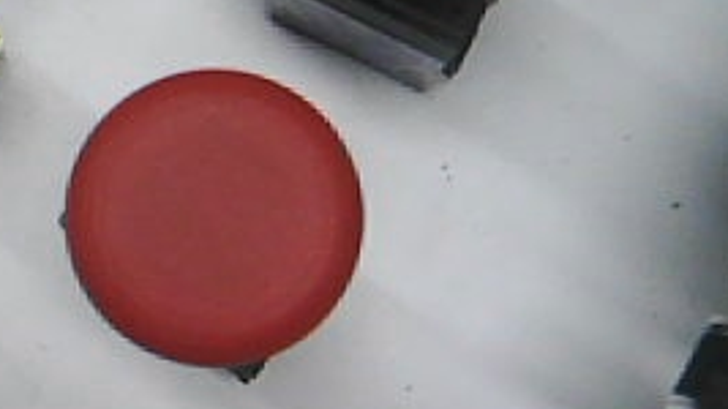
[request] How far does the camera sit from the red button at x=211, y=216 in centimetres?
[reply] The camera is 16.7 centimetres from the red button at x=211, y=216.
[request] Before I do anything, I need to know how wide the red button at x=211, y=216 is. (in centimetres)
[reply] Something like 3.7 centimetres.
